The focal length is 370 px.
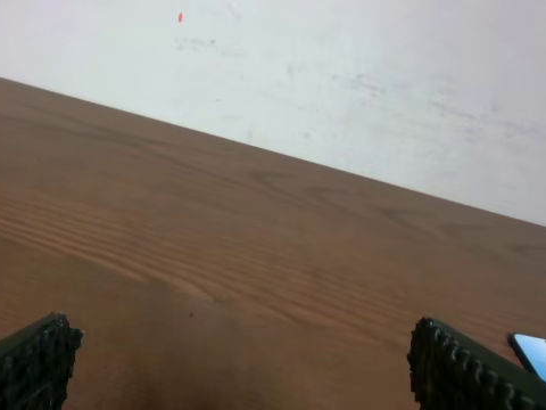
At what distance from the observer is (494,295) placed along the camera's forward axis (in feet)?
1.46

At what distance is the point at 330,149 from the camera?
0.61 meters

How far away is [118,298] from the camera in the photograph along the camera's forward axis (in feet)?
0.96

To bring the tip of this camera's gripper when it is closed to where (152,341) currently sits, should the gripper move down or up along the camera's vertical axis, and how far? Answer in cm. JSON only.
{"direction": "down", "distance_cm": 6.8}

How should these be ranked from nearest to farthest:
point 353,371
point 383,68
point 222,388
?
point 222,388
point 353,371
point 383,68

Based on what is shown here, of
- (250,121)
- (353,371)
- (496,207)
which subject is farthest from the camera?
(496,207)

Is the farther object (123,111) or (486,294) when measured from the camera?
(123,111)

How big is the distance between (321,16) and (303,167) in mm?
217

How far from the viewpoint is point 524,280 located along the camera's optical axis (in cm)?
49.0

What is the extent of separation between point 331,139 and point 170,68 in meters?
0.28

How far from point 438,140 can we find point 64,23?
602 mm

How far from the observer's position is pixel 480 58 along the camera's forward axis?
527 mm

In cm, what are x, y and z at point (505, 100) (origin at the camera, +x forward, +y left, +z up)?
(55.1, -33.3, 15.0)

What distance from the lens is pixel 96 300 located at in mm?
285

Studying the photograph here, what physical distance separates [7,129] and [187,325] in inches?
14.91

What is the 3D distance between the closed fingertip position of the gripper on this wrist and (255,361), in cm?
20.6

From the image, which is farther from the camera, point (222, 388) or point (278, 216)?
point (278, 216)

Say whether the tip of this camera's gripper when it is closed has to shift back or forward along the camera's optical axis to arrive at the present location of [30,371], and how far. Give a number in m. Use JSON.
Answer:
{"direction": "back", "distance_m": 0.021}

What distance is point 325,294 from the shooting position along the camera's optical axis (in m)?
0.37

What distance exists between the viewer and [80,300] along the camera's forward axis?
28.1cm

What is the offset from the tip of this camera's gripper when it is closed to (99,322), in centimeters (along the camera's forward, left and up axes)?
(17.5, 12.4, -5.5)

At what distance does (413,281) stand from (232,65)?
39.0 centimetres

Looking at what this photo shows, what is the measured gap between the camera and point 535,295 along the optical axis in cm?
46.9

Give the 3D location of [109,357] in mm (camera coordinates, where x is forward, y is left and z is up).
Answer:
(250, 115, -107)

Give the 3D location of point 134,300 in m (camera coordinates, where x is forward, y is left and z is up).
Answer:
(0.296, 0.114, -0.078)

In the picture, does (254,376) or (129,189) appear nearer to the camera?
(254,376)

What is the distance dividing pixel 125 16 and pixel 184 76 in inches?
4.67
